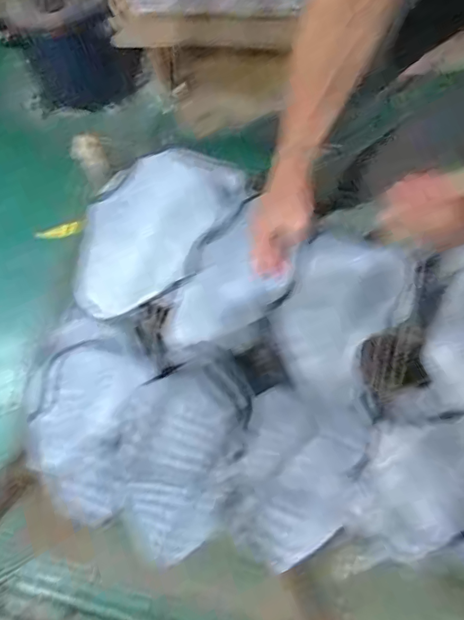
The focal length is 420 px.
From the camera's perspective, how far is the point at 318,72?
407 millimetres

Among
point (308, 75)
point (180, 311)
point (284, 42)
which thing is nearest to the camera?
point (308, 75)

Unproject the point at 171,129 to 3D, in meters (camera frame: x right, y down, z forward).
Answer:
(-0.183, -0.553, 1.191)

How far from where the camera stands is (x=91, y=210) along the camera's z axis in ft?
2.119

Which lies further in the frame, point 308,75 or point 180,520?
point 180,520

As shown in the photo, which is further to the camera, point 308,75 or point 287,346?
point 287,346

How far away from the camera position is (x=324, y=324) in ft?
2.408

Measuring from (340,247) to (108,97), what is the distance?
2.952 feet

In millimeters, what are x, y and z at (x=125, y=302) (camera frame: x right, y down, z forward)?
(-183, -16, 694)

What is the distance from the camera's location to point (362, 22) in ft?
1.178

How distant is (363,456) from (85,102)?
1116mm

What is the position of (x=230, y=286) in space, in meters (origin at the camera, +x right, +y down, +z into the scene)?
(-0.008, -0.043, 0.675)

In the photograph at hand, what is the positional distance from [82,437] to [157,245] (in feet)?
1.103

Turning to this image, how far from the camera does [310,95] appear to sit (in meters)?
0.434

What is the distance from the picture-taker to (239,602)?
970 millimetres

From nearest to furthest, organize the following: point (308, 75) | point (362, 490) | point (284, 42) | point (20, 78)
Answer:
point (308, 75) → point (362, 490) → point (284, 42) → point (20, 78)

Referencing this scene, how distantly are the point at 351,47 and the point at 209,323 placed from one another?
1.421 feet

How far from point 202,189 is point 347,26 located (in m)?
0.372

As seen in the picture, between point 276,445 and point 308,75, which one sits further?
point 276,445

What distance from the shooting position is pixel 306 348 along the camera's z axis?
728 millimetres

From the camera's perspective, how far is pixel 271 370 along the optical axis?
753 mm

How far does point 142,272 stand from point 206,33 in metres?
0.613

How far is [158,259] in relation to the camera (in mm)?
695
